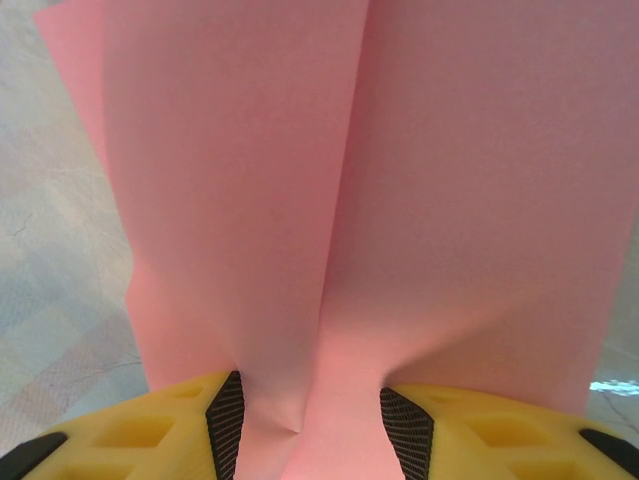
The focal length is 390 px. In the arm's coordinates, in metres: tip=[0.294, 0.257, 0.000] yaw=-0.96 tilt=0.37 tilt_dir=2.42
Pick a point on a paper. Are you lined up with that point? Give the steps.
Paper: at (399, 200)
Where the gripper would land: (321, 389)
Gap right in the image ~ 0.015 m
Gap up in the image ~ 0.052 m
Image right, in the arm's axes = (cos(yaw), sin(yaw)) = (cos(-0.96), sin(-0.96)) = (0.574, -0.819)
Image up, in the arm's axes = (-sin(yaw), cos(yaw)) = (0.819, 0.574)
Move = gap right * image right + gap up * image up = 0.015 * (0.574, -0.819) + 0.052 * (0.819, 0.574) = (0.051, 0.018) m
Goal = tip + move = (0.294, 0.257) + (0.051, 0.018) = (0.345, 0.275) m
Length of the move = sqrt(0.051**2 + 0.018**2) = 0.054 m
Lined up (within 0.02 m)? 0.054 >= 0.02, so no
